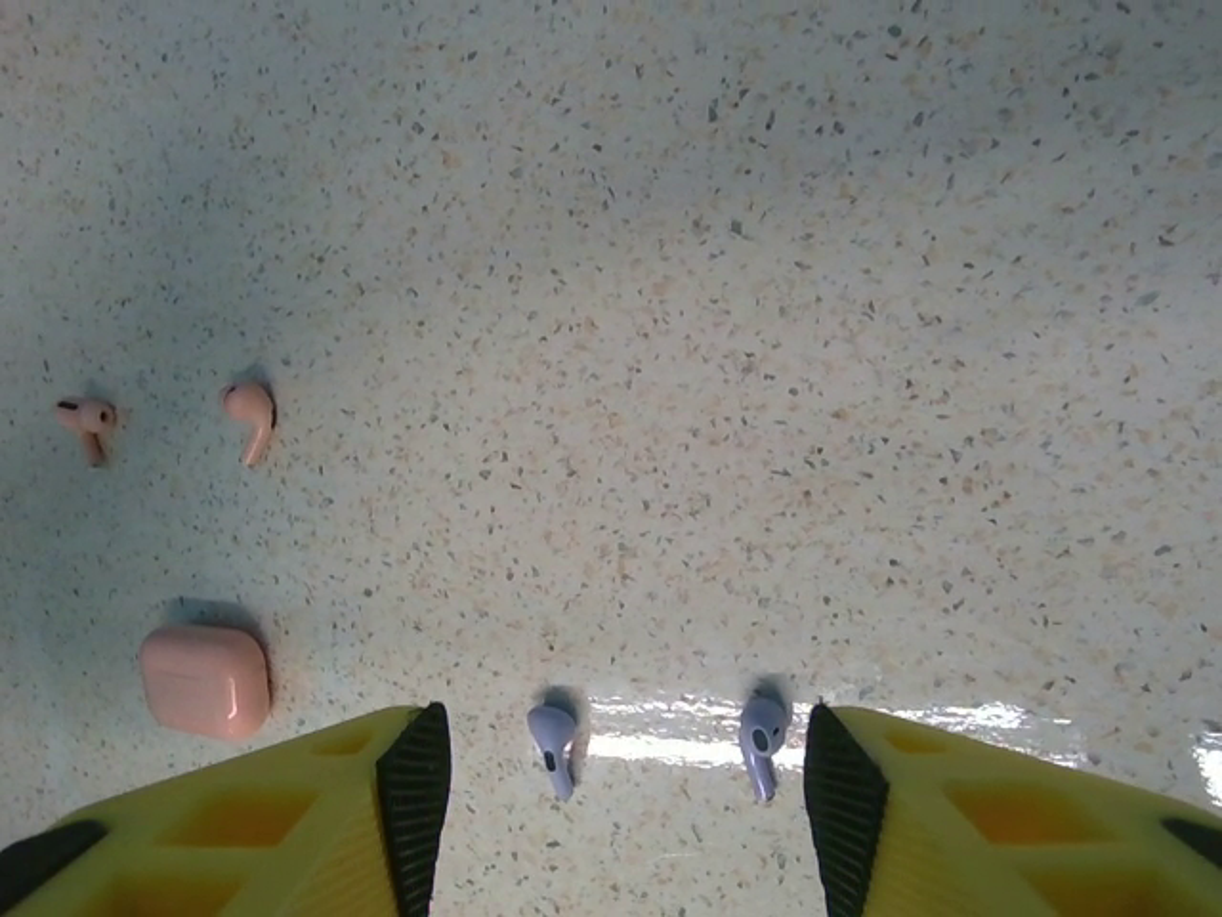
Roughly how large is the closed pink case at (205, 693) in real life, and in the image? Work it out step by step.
True span ≈ 4.4 cm
Opposite edges: (205, 625), (205, 736)
Span in the image = 736 - 625 = 111 px
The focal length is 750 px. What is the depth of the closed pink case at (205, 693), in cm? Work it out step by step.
Depth = focal length * true span / span in the image = 750 * 4.4 / 111 = 29.7 cm
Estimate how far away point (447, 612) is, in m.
0.262
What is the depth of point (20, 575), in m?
0.365
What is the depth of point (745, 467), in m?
0.213
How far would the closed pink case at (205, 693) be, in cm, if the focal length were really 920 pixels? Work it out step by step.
Depth = focal length * true span / span in the image = 920 * 4.4 / 111 = 36.5 cm
